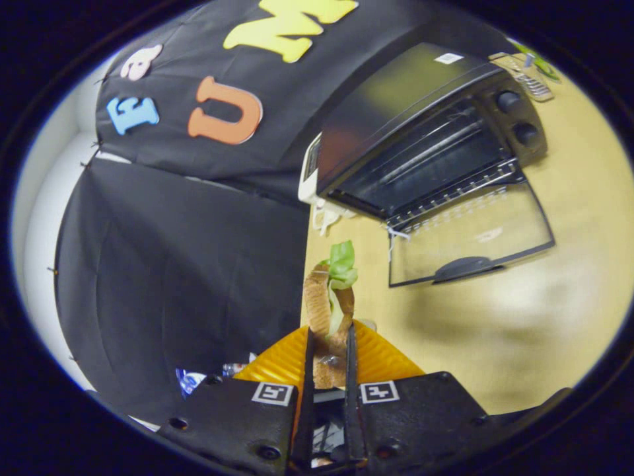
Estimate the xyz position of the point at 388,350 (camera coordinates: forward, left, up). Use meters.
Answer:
(0.096, -0.038, -0.070)

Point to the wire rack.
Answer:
(453, 196)

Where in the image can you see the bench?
(561,317)

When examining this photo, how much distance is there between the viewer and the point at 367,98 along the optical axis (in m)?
0.273

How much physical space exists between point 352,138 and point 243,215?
802 millimetres

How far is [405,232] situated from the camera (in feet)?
1.333

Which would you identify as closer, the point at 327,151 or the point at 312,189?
the point at 327,151

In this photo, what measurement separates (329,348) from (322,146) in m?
0.365

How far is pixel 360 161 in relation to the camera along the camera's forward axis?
251 mm

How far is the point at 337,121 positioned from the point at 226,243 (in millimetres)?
820

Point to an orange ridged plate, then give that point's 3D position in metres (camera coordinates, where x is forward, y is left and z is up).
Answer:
(376, 360), at (0.087, -0.029, -0.071)

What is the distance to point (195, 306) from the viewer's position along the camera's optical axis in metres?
0.902

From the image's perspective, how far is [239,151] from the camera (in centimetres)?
72.4

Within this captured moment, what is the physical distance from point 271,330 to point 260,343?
0.411 ft

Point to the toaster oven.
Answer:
[423, 132]

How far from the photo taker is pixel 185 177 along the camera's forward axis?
83.5cm

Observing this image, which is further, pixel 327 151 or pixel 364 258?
pixel 364 258

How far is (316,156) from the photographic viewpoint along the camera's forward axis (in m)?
0.496

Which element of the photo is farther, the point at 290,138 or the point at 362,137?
the point at 290,138

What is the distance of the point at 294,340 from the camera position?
11.5 centimetres

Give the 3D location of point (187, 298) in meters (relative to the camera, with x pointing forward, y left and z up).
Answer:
(0.882, 0.659, -0.342)

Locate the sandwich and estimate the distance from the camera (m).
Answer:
(333,311), 0.130 m
